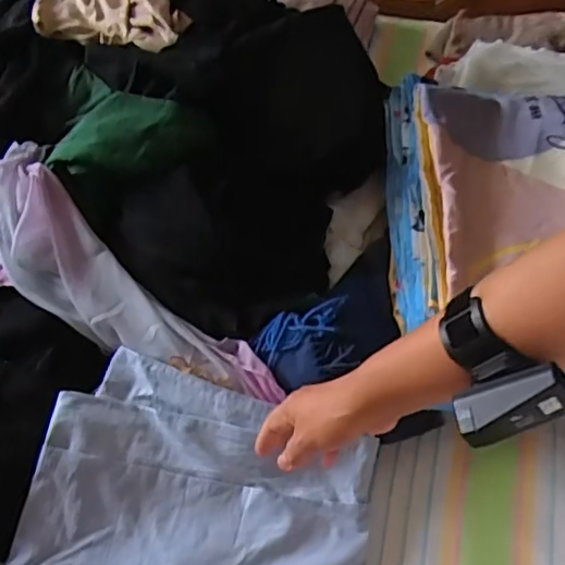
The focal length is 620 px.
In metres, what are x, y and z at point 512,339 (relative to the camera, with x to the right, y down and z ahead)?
(0.144, 0.035, 0.400)

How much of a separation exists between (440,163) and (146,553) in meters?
0.55

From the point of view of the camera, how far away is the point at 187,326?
0.68 metres

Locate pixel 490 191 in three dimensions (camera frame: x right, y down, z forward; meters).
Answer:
(0.255, -0.113, 0.780)

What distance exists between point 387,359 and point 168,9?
596mm

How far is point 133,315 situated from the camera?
0.69 m

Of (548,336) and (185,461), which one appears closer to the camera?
(548,336)

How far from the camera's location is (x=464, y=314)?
42.0 centimetres

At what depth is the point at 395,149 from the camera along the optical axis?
829mm

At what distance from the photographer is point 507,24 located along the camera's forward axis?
3.721 feet

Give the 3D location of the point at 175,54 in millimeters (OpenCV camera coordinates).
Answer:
(-134, -285, 768)

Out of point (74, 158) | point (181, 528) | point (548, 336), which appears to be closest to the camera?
point (548, 336)

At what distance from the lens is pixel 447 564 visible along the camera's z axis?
2.120 ft

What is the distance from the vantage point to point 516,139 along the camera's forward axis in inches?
32.38

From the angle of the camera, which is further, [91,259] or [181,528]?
[91,259]

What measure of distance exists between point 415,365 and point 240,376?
250 mm

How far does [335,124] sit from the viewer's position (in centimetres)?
80.5

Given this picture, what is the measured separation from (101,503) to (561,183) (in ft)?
2.12

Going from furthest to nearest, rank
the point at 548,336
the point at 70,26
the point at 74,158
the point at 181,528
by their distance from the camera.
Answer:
1. the point at 70,26
2. the point at 74,158
3. the point at 181,528
4. the point at 548,336

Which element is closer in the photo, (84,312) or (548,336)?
(548,336)

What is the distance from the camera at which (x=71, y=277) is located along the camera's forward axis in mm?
704

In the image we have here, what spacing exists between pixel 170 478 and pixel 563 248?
44.9 cm

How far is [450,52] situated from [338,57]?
315 mm
